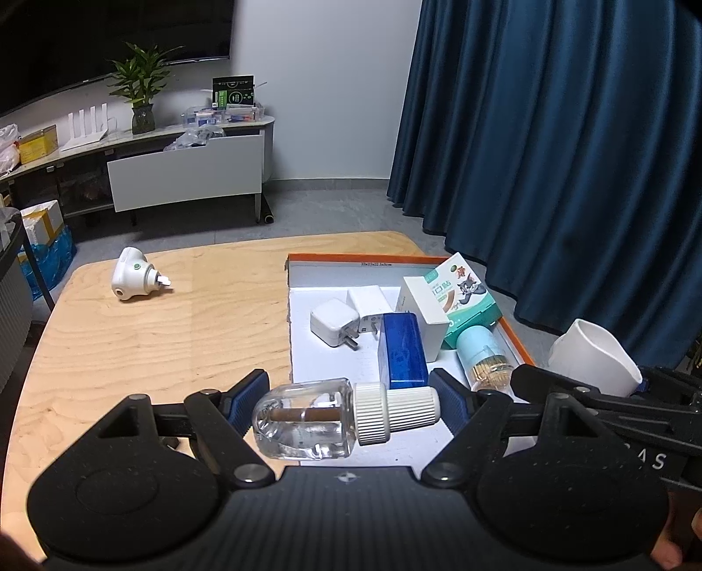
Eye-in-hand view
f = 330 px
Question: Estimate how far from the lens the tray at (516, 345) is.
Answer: approximately 12.2 in

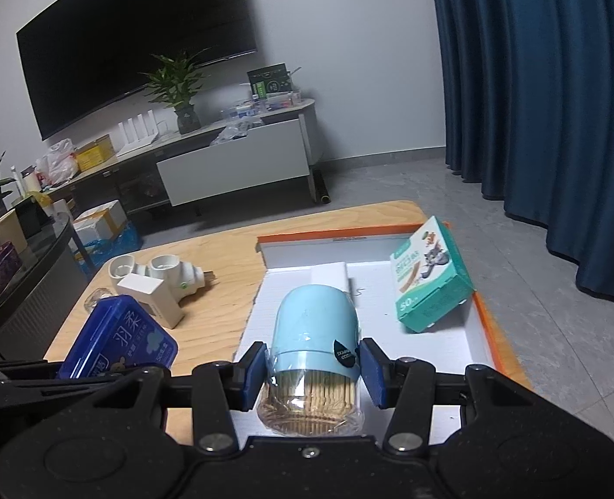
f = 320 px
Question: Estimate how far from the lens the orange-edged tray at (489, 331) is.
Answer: approximately 8.3 in

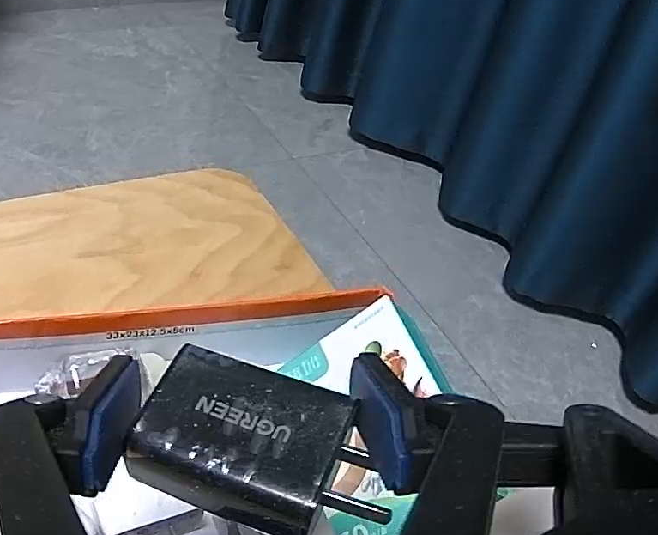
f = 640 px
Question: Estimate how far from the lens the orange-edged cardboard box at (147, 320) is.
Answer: approximately 10.5 in

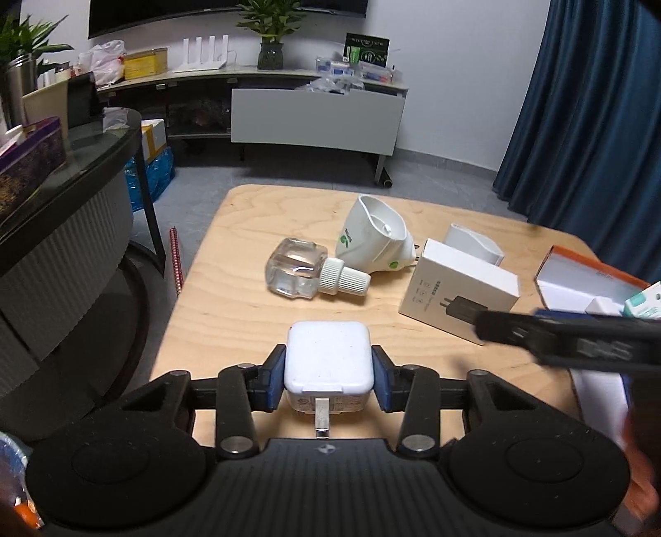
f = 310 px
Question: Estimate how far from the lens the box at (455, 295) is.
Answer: approximately 8.0 in

